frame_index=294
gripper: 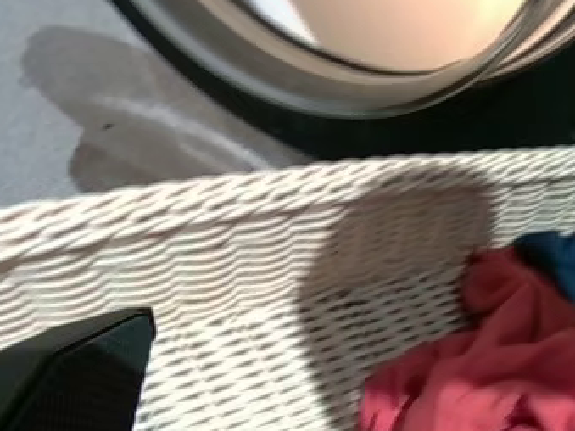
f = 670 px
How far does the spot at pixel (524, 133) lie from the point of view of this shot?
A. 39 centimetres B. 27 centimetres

A

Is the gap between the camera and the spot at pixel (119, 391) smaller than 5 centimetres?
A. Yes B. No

B

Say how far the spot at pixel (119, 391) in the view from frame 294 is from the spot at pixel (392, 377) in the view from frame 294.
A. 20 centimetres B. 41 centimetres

A

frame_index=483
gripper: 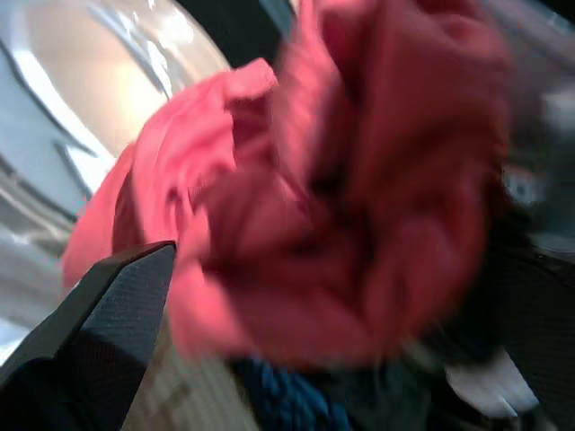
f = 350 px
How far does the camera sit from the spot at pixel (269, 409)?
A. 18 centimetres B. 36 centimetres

B

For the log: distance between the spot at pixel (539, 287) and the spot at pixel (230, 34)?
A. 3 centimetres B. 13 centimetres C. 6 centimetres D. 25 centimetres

D

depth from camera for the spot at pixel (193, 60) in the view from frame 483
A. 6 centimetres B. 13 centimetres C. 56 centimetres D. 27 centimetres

D

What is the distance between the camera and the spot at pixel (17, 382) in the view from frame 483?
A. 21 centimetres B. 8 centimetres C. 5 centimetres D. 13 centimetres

C

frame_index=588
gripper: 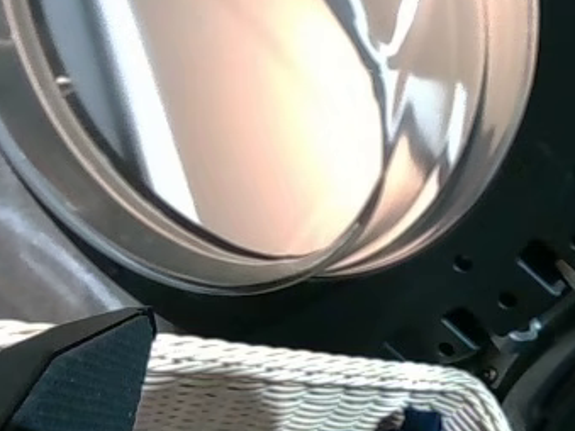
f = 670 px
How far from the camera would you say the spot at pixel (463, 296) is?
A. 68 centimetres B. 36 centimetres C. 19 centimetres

B

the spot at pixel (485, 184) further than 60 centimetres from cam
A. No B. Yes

A

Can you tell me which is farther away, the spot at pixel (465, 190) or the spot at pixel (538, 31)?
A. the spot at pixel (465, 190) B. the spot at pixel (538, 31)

A

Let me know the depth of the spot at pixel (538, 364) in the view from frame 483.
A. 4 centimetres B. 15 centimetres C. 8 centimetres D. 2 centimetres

C

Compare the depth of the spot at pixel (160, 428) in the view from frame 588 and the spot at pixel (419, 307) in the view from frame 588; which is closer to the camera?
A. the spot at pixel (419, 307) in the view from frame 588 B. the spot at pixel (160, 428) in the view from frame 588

B

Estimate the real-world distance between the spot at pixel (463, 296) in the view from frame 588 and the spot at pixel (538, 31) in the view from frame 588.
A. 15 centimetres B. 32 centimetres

A

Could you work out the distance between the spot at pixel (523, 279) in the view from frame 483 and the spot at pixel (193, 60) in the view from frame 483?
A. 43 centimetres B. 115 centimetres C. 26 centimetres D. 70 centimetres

C

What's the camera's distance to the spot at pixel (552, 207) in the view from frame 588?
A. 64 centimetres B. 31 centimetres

B

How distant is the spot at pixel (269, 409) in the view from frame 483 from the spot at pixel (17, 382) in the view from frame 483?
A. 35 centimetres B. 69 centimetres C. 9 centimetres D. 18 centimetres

A

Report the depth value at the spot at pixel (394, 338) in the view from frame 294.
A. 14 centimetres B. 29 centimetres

B

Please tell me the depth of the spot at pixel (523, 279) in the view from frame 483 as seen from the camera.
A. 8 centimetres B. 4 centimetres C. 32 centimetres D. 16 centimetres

A

